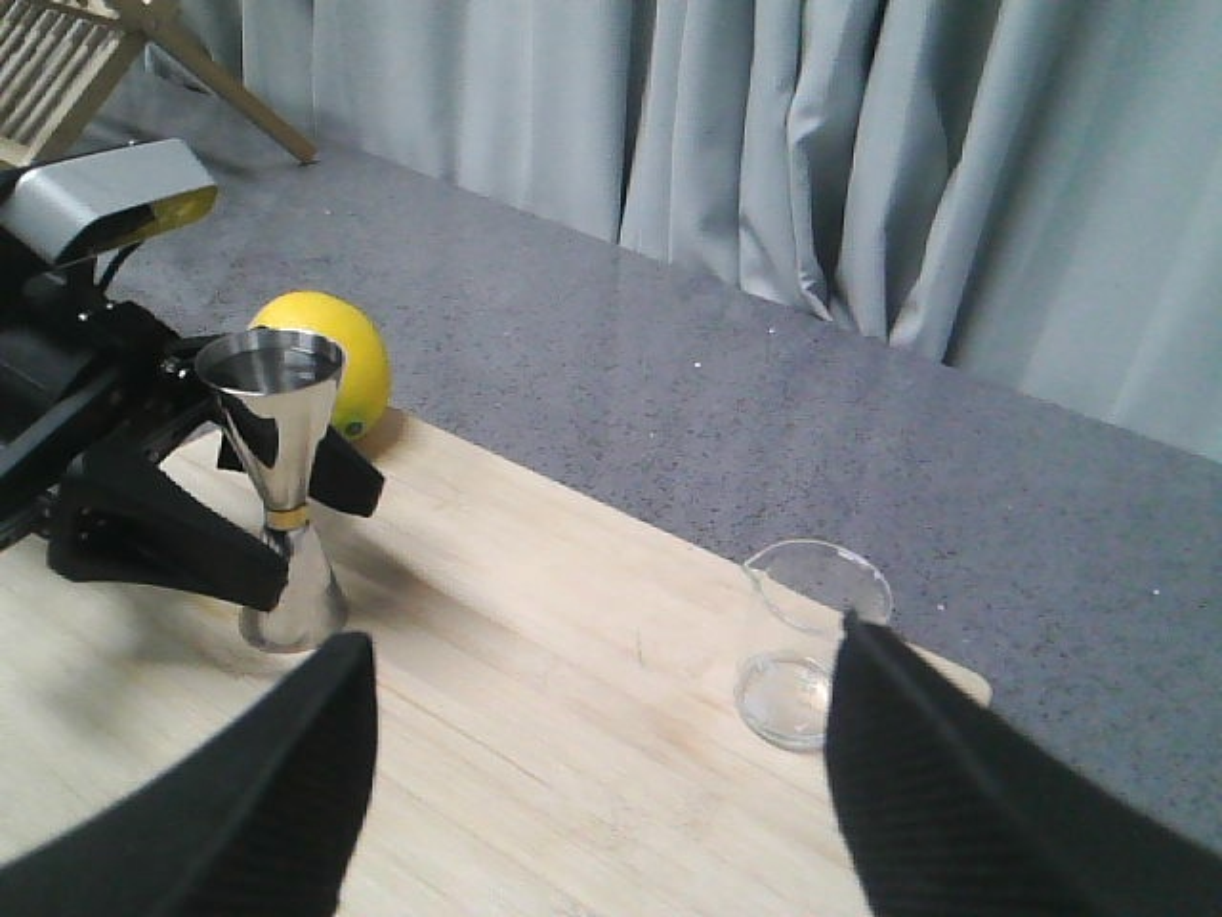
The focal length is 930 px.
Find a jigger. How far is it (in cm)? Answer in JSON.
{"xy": [273, 377], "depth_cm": 31.5}
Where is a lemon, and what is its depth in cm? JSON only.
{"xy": [302, 310], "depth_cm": 45.4}
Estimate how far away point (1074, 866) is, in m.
0.068
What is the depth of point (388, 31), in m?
0.851
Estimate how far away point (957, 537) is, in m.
0.494
